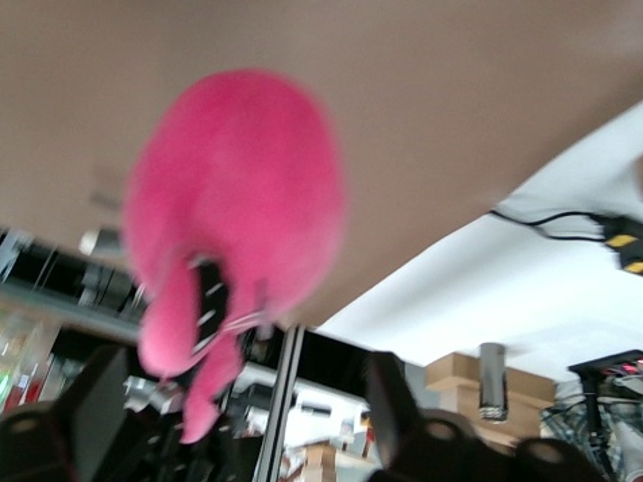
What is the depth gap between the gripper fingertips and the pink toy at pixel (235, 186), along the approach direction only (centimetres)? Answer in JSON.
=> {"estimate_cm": 18.0}
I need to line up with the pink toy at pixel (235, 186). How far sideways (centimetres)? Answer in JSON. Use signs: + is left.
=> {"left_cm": 1.8}
